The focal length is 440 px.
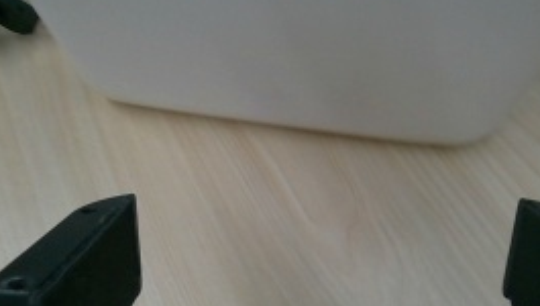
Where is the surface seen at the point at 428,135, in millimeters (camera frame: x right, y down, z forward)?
(85, -9, 236)

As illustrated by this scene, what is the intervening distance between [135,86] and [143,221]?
7.2 cm

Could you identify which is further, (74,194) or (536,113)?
(536,113)

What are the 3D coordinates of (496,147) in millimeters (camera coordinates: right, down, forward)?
(130, -3, 251)

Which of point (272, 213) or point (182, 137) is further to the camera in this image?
point (182, 137)

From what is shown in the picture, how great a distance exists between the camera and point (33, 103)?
270 millimetres

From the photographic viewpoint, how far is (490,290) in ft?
0.688

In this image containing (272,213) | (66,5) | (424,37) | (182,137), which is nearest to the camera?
(424,37)

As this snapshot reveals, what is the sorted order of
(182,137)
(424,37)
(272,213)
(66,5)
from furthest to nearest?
(182,137) → (272,213) → (66,5) → (424,37)

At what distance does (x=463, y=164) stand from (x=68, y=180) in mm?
219

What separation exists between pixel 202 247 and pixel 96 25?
116 mm

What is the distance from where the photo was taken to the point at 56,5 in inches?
7.97

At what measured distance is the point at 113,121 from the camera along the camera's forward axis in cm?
26.3

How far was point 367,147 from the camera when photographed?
0.825ft

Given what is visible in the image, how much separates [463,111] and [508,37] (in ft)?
0.158

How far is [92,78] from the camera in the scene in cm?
24.4

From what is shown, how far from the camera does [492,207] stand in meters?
0.232

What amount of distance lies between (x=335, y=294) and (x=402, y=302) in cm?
3.2

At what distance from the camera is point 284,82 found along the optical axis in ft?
0.718

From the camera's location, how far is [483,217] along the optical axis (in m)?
0.229

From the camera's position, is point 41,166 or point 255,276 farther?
point 41,166

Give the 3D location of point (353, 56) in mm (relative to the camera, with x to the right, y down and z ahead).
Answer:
(37, -42, 196)
